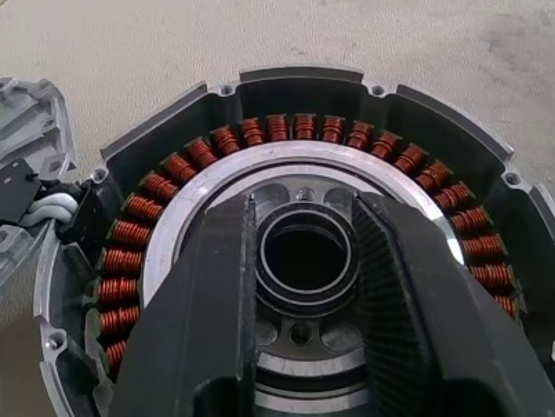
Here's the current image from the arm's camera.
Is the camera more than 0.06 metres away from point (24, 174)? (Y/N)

Y

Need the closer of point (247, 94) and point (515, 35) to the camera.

point (247, 94)

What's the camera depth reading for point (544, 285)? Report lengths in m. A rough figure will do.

0.10

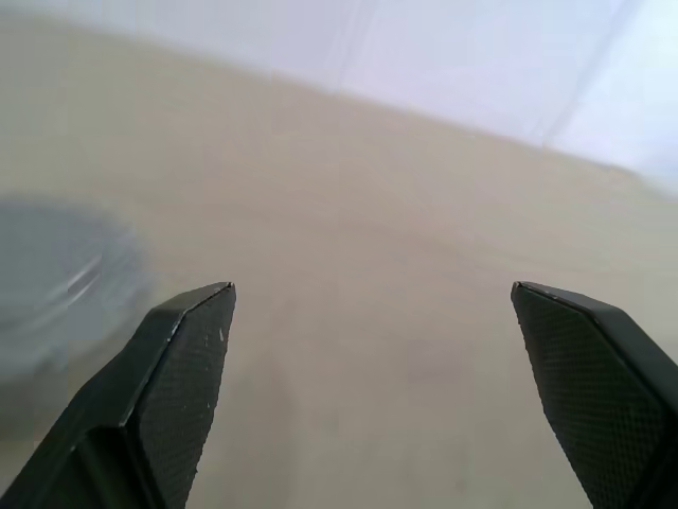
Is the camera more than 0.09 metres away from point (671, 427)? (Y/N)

N

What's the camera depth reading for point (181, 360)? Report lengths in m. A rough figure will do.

0.07

